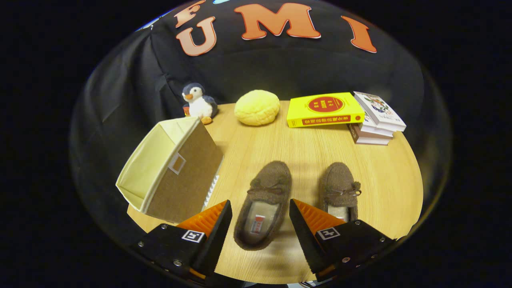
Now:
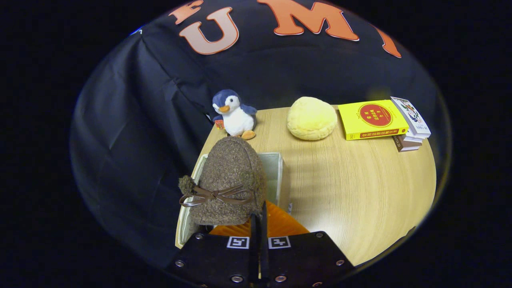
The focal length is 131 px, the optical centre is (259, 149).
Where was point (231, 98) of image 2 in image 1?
[195, 89]
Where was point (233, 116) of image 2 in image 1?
[195, 103]
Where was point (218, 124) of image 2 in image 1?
[185, 111]
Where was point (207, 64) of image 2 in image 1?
[191, 64]
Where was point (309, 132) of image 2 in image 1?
[247, 115]
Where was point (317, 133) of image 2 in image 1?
[255, 117]
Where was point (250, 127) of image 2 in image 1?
[208, 114]
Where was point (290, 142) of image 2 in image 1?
[236, 127]
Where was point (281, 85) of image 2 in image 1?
[246, 83]
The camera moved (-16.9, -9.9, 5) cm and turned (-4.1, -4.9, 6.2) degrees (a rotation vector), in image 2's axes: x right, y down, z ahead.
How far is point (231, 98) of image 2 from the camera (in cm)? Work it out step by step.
Match in image 1: (195, 89)
Lens distortion: too large to triangulate
Depth ≈ 40.7 cm
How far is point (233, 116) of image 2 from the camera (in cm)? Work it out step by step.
Match in image 1: (195, 103)
Lens distortion: too large to triangulate
Depth ≈ 45.9 cm
